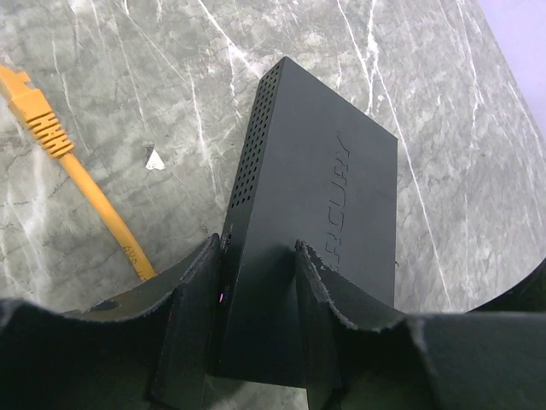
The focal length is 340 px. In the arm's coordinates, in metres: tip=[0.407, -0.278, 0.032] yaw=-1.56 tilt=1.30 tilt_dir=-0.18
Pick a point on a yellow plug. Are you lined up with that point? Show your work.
Yellow plug: pixel (29, 106)
Going straight down, the gripper lands at: (258, 246)
Gap right in the picture ≈ -0.095 m
Gap up in the picture ≈ 0.036 m
Picture right, in the arm's axes = (cos(yaw), sin(yaw)) = (cos(-1.56), sin(-1.56)) = (0.011, -1.000)
Picture up, in the arm's axes = (-sin(yaw), cos(yaw)) = (1.000, 0.011)
Move = gap right · picture right + gap up · picture up = -0.095 · (0.011, -1.000) + 0.036 · (1.000, 0.011) = (0.035, 0.095) m
Goal = tip + move = (0.407, -0.278) + (0.035, 0.095) = (0.442, -0.183) m
Distance to move = √(0.035² + 0.095²) = 0.101 m
Lined up (within 0.02 m)? 0.101 ≥ 0.02, so no
